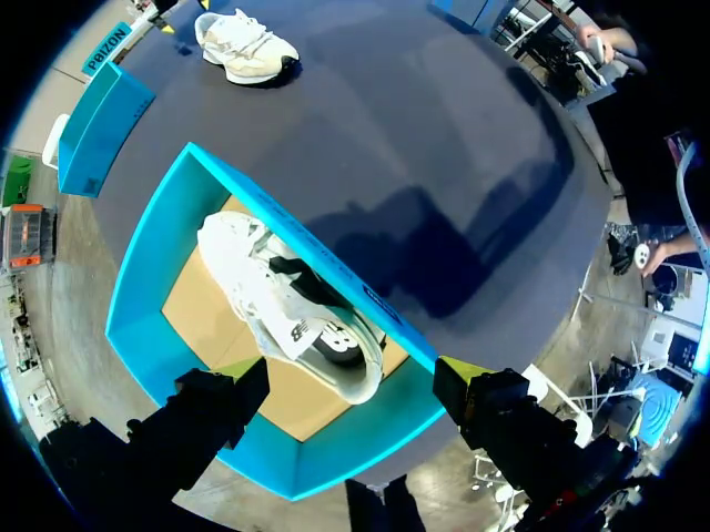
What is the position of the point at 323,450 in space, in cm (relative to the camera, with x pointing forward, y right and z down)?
(28.1, -4.6, 27.6)

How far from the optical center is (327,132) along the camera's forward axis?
0.300 m

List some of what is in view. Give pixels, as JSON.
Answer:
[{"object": "box", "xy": [144, 299]}]

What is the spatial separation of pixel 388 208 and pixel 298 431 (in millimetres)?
398

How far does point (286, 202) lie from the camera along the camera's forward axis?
0.310 metres

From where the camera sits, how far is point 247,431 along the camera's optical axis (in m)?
0.282

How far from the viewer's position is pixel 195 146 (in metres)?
0.167

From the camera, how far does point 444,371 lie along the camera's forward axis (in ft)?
0.308

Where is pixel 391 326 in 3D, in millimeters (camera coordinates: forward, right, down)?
(184, 31, 45)

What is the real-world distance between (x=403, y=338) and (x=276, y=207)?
19.3 centimetres

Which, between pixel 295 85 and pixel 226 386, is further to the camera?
pixel 295 85

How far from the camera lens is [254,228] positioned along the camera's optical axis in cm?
23.5

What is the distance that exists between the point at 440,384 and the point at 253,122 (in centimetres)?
40.7

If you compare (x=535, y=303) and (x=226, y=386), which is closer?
(x=226, y=386)

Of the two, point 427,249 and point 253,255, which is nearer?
point 253,255

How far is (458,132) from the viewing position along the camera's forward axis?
0.300 metres

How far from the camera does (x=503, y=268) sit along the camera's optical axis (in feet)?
1.055

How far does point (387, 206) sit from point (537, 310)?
1.097 ft
